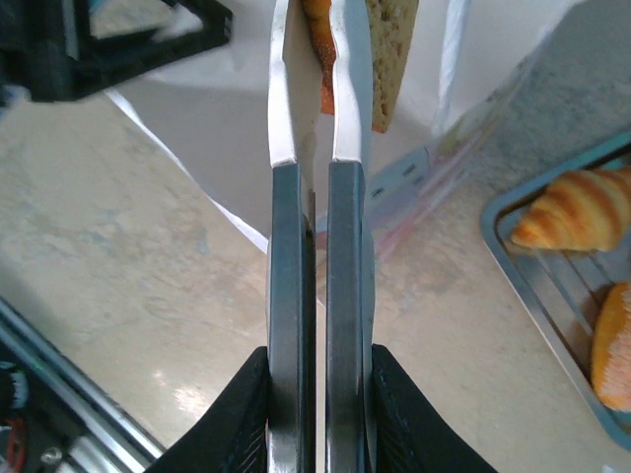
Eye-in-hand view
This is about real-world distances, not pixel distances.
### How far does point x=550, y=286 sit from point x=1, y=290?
approximately 59.3 cm

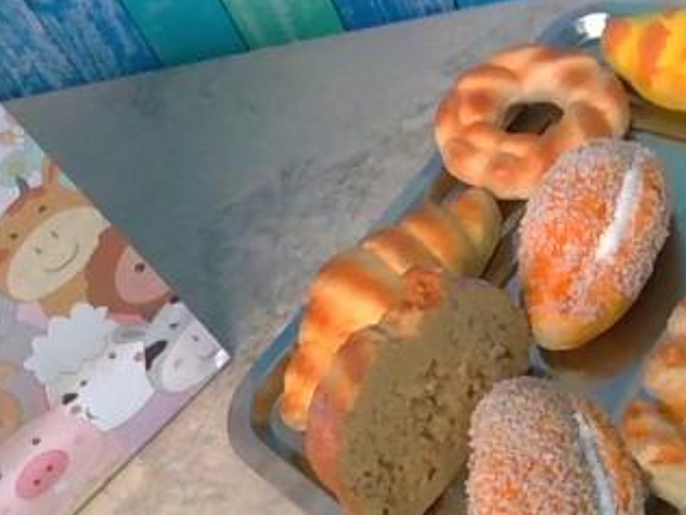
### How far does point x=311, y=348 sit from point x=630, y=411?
approximately 15.3 cm

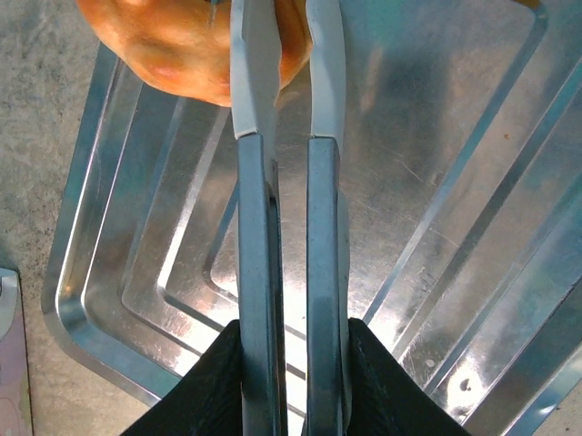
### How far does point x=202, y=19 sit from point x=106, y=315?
approximately 17.9 cm

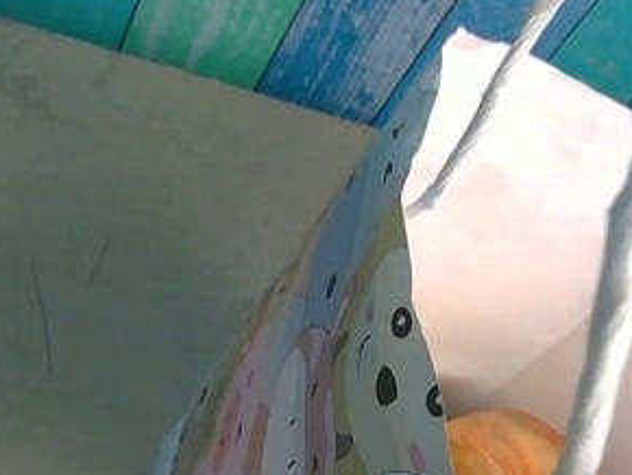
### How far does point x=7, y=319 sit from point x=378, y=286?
approximately 29.5 cm

